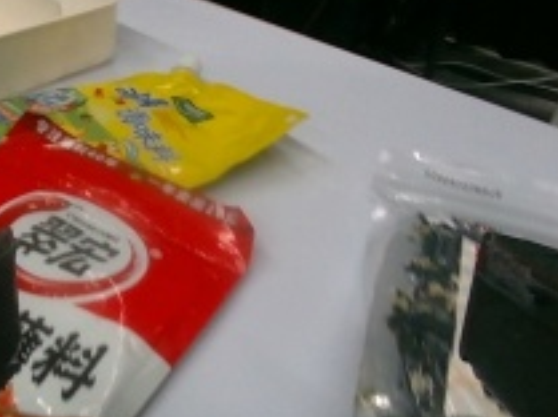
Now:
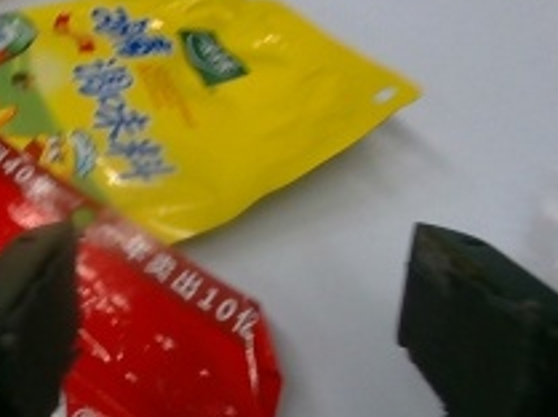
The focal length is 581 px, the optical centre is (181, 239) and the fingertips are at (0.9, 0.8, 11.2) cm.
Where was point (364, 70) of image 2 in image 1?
[278, 110]
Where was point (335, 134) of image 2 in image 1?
[265, 139]
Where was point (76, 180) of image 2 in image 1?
[128, 160]
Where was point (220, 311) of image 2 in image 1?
[218, 214]
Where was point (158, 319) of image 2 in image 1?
[186, 216]
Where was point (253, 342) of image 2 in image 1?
[238, 226]
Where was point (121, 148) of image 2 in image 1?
[150, 147]
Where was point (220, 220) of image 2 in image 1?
[210, 178]
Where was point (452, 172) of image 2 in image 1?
[333, 165]
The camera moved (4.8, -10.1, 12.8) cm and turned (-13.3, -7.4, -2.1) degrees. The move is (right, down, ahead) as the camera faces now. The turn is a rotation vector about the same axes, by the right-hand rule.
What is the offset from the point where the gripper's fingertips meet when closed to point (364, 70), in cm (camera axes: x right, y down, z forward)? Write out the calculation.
Match in image 1: (278, 110)
Lens distortion: small
Corrected for the turn = (278, 110) rotated by (13.3, 7.4, 2.1) degrees = (378, -44)
Parallax in y = -44 - 70 = -114 px
Pixels from centre = -44 - 239 = -283 px
Depth = (focal length × move down - pixels from centre × move ahead) / parallax = (581 × (-10.1) - (-283) × 12.8) / (-114) = (-5868.1 - (-3622.4)) / (-114) = -2245.7 / (-114) = 19.7 cm
Right of the camera = (x - centre x) × depth / focal length = (364 - 181) × 19.7 / 581 = 6.2 cm
Down from the camera = (y - centre y) × depth / focal length = (70 - 239) × 19.7 / 581 = -5.7 cm
Offset = (right, down, depth) - fingertips = (6.2, -5.7, 19.7) - (0.9, 0.8, 11.2) = (5.3, -6.5, 8.5) cm
Between the fingers? no
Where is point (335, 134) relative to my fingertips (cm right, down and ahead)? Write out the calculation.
Match in image 1: (265, 139)
Lens distortion: small
Corrected for the turn = (265, 139) rotated by (13.3, 7.4, 2.1) degrees = (360, -9)
Parallax in y = -9 - 134 = -143 px
Pixels from centre = -9 - 239 = -248 px
Depth = (focal length × move down - pixels from centre × move ahead) / parallax = (581 × (-10.1) - (-248) × 12.8) / (-143) = (-5868.1 - (-3174.4)) / (-143) = -2693.7 / (-143) = 18.8 cm
Right of the camera = (x - centre x) × depth / focal length = (335 - 181) × 18.8 / 581 = 5.0 cm
Down from the camera = (y - centre y) × depth / focal length = (134 - 239) × 18.8 / 581 = -3.4 cm
Offset = (right, down, depth) - fingertips = (5.0, -3.4, 18.8) - (0.9, 0.8, 11.2) = (4.1, -4.2, 7.6) cm
Between the fingers? no
